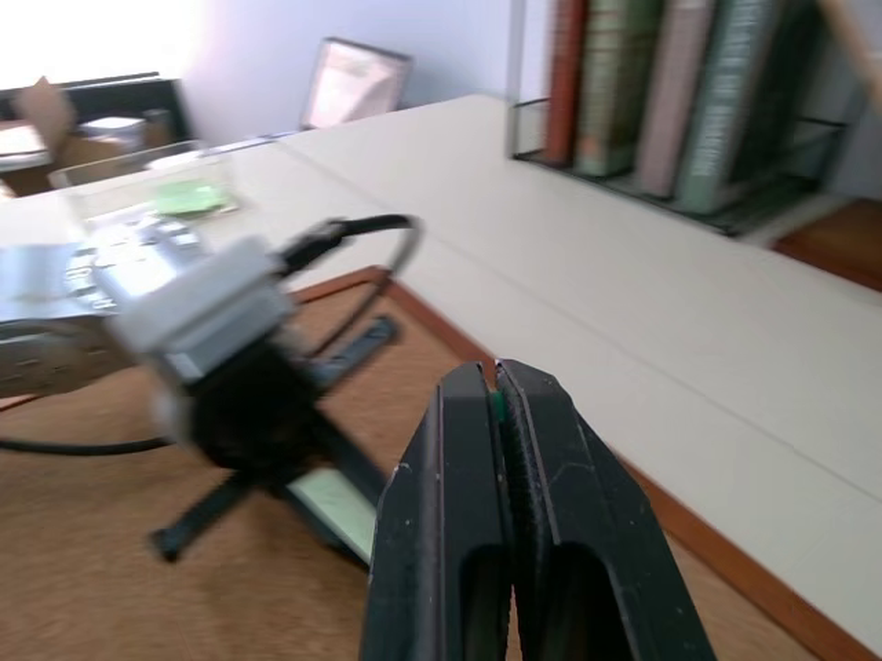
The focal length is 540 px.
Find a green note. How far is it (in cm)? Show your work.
Position in the image: (323, 489)
Endpoints: (327, 525), (358, 493)
Span in pixels = √((358 - 327)² + (525 - 493)²) = 45 px
Actual span ≈ 1.5 cm
Depth = focal length × actual span / span in pixels = 540 × 1.5 / 45 = 18.0 cm
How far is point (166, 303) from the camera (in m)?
0.133
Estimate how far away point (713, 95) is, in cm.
42.0
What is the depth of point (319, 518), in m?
0.186
